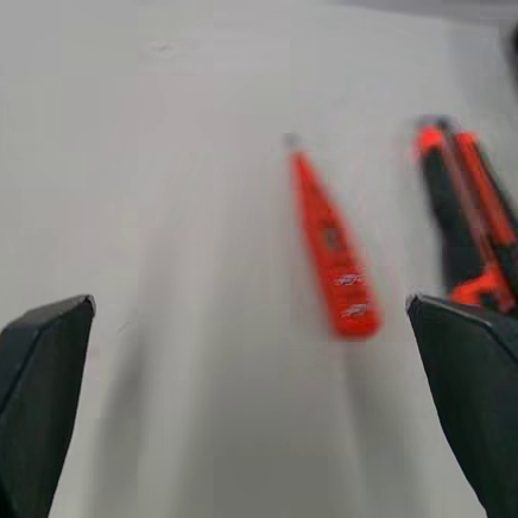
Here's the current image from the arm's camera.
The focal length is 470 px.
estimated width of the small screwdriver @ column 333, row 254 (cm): 1.8
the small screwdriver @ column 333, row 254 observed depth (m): 0.188
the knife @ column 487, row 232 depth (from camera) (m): 0.197
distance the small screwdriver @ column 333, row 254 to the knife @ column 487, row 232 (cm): 6.9
